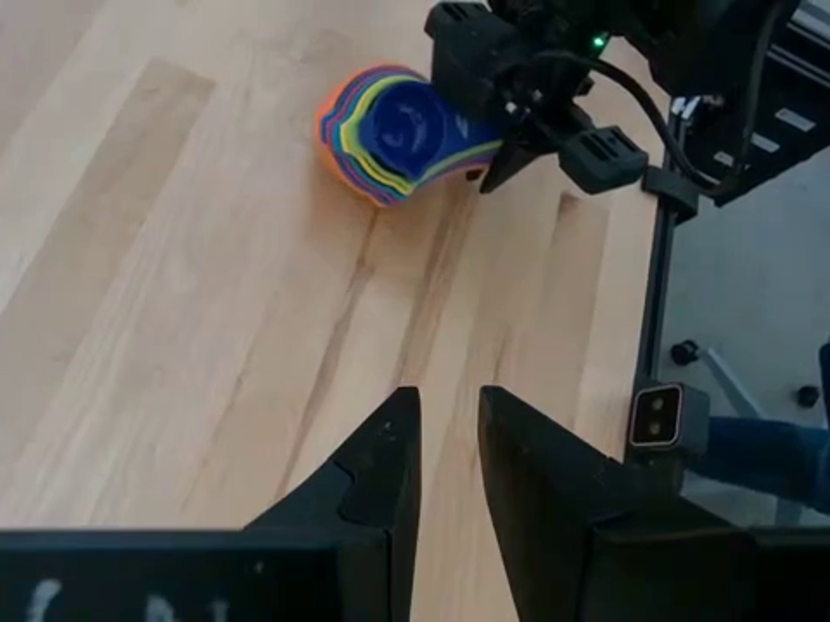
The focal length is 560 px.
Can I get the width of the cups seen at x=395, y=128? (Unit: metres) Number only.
0.089

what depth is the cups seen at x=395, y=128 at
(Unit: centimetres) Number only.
35.4

